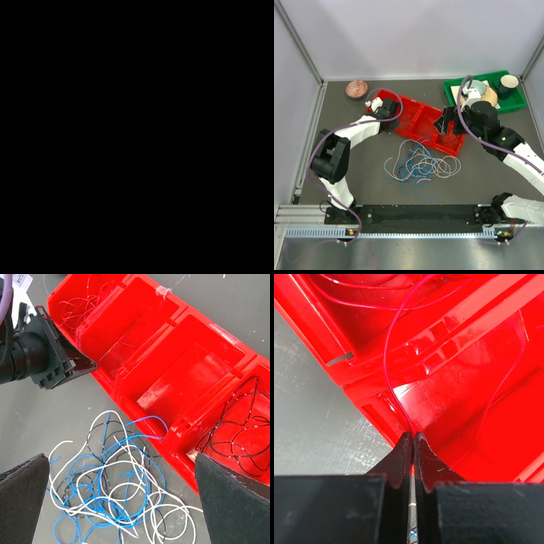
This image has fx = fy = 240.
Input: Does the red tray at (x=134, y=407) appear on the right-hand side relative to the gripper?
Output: Yep.
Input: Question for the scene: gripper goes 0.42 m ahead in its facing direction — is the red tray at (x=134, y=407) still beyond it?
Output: Nope.
